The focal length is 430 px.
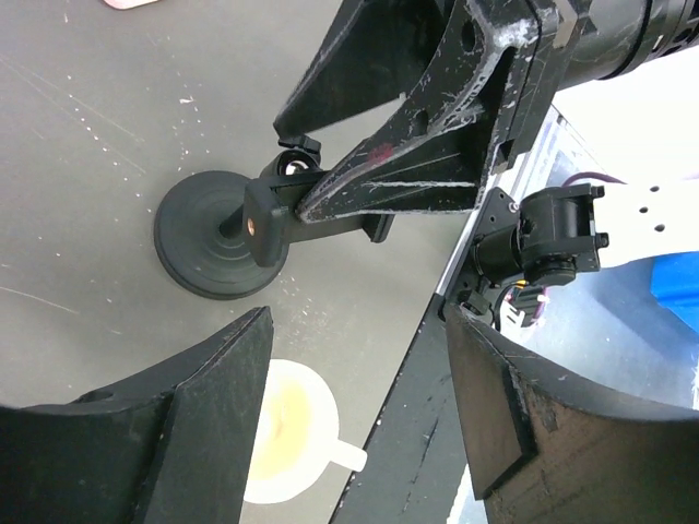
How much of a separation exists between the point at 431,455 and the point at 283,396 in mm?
179

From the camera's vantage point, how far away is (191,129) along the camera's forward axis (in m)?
0.376

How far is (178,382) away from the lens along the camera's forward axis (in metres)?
0.082

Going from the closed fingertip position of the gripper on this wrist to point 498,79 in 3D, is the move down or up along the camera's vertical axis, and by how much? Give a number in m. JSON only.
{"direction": "up", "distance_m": 0.070}

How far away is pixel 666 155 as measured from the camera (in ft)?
2.091

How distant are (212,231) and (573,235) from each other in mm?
312

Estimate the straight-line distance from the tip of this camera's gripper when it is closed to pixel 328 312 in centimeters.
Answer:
25.9

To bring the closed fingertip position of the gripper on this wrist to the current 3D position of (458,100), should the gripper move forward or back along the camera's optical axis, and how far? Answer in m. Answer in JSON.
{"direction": "back", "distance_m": 0.027}

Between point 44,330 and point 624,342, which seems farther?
point 624,342

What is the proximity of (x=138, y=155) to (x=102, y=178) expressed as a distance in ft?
0.112

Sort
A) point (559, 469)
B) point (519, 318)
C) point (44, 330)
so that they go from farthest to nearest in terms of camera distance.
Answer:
point (519, 318), point (44, 330), point (559, 469)

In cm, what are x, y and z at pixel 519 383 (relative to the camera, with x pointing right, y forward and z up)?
(3.2, 8.2, -2.3)

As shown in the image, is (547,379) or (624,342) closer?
(547,379)

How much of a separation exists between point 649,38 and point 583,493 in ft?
0.507

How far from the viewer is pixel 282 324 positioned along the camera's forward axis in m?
0.381

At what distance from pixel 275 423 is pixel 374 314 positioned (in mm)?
140

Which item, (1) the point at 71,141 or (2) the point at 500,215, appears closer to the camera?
(1) the point at 71,141

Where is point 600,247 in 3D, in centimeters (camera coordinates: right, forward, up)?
(21.2, 36.6, 1.3)

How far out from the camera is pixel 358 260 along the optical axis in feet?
1.418

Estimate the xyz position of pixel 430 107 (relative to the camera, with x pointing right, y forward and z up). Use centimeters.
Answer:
(2.4, 13.3, 4.8)

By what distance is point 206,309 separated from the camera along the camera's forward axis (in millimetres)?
352

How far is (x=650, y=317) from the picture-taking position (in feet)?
2.184

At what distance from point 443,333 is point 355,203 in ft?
1.028

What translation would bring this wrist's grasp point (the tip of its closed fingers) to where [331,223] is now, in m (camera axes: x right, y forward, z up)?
(-0.013, 0.064, 0.039)

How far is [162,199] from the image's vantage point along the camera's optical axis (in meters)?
0.352

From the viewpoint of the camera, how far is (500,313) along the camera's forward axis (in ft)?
1.670

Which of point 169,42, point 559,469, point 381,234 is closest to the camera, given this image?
point 559,469
